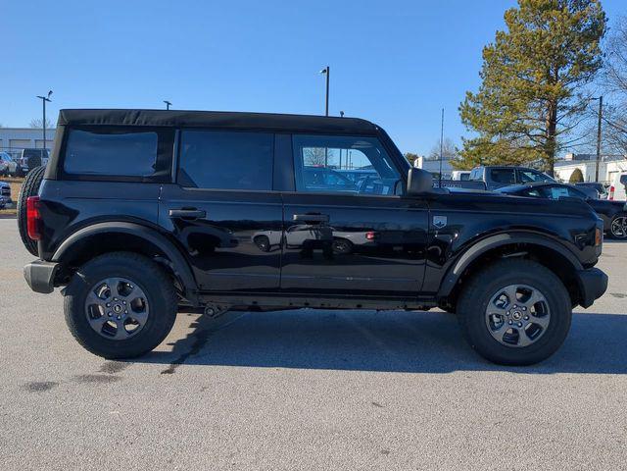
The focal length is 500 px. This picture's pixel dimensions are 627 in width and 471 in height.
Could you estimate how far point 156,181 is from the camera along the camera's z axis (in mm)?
4145

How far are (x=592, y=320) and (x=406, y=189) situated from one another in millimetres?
3082

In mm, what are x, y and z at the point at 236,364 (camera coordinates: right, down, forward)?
(-642, 1076, 4168)

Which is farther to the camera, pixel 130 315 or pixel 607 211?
pixel 607 211

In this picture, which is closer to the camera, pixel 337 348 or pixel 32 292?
pixel 337 348

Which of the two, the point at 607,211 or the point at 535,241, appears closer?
the point at 535,241

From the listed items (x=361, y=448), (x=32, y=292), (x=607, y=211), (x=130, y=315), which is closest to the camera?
(x=361, y=448)

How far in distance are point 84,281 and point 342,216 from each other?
7.14ft

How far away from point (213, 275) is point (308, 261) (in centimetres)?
80

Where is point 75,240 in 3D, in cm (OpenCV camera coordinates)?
(-191, 4, 401)

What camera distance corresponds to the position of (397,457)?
2.80 m

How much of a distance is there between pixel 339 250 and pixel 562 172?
236ft

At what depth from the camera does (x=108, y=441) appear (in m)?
2.93

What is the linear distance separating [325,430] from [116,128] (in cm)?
294

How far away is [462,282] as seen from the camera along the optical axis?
4.38 metres

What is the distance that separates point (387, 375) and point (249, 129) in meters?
2.31

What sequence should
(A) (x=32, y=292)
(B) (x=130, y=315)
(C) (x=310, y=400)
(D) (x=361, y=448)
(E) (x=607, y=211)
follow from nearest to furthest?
(D) (x=361, y=448), (C) (x=310, y=400), (B) (x=130, y=315), (A) (x=32, y=292), (E) (x=607, y=211)

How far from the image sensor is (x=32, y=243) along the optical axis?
439 centimetres

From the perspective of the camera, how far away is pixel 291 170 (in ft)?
13.7

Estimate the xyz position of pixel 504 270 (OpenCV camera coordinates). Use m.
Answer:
(1.58, 0.29, 4.14)

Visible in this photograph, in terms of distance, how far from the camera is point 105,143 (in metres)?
4.18

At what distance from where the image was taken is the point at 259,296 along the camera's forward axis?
4.23 metres

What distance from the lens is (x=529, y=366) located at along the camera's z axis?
420cm
